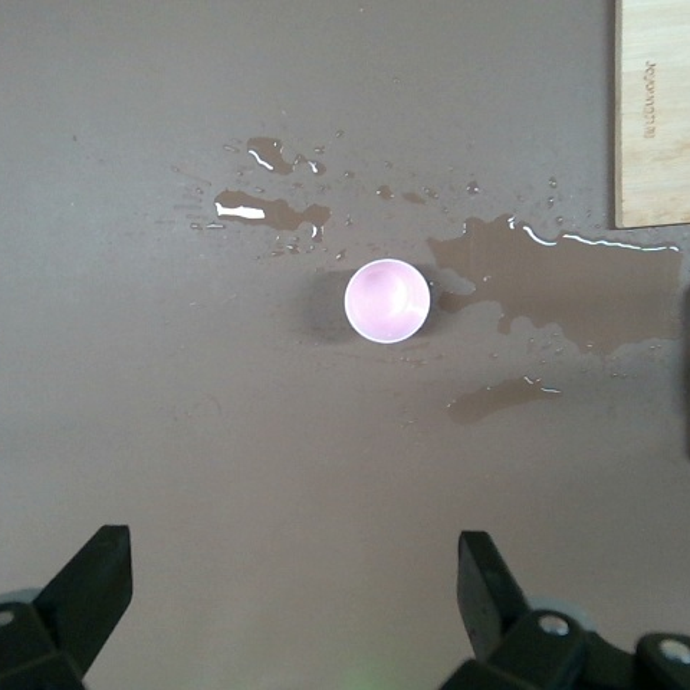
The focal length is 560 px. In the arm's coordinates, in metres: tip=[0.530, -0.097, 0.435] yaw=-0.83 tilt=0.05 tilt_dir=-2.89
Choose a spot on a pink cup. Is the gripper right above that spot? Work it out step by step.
Pink cup: at (388, 301)
Spot straight below the gripper: (331, 353)
Offset right in the picture ≈ 0.057 m
Offset up in the picture ≈ 0.058 m
Picture right, in the arm's axes = (cos(yaw), sin(yaw)) = (cos(-0.83), sin(-0.83)) = (0.675, -0.738)
Picture up, in the arm's axes = (-sin(yaw), cos(yaw)) = (0.738, 0.675)
Move = offset right * picture right + offset up * picture up = 0.057 * (0.675, -0.738) + 0.058 * (0.738, 0.675) = (0.081, -0.003) m
New position = tip + move = (0.530, -0.097) + (0.081, -0.003) = (0.611, -0.100) m
Length of the move = sqrt(0.081^2 + (-0.003)^2) = 0.081 m
Lined up (within 0.02 m)? 0.081 >= 0.02, so no
